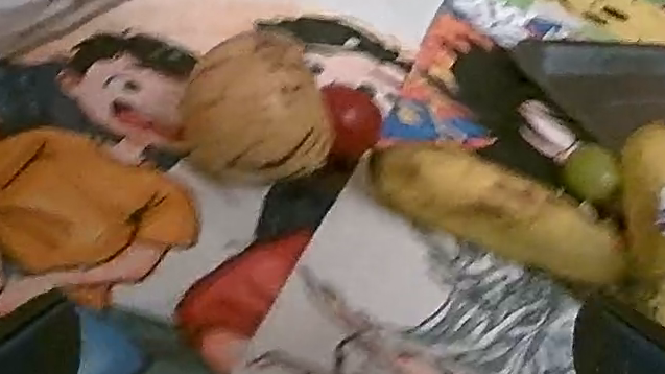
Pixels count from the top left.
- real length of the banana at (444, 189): 4 inches
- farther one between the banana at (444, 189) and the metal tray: The metal tray
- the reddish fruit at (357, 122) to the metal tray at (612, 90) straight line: 9 inches
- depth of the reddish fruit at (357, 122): 12 inches
